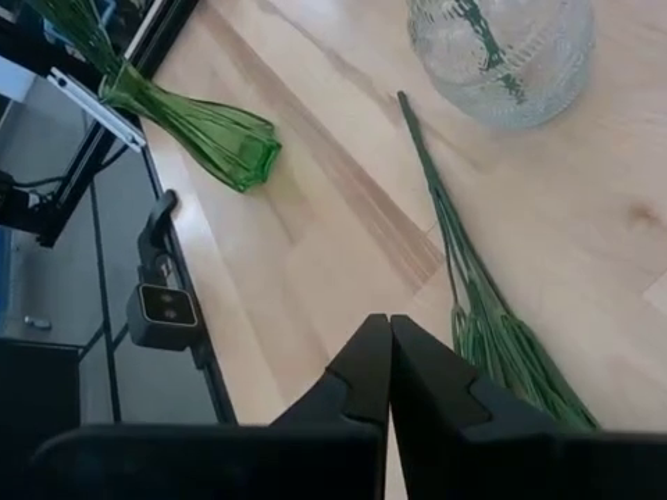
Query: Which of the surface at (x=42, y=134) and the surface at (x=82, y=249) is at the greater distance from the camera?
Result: the surface at (x=42, y=134)
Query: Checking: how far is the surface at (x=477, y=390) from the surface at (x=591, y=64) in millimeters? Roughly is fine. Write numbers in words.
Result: two hundred nine millimetres
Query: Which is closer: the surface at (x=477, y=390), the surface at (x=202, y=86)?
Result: the surface at (x=477, y=390)
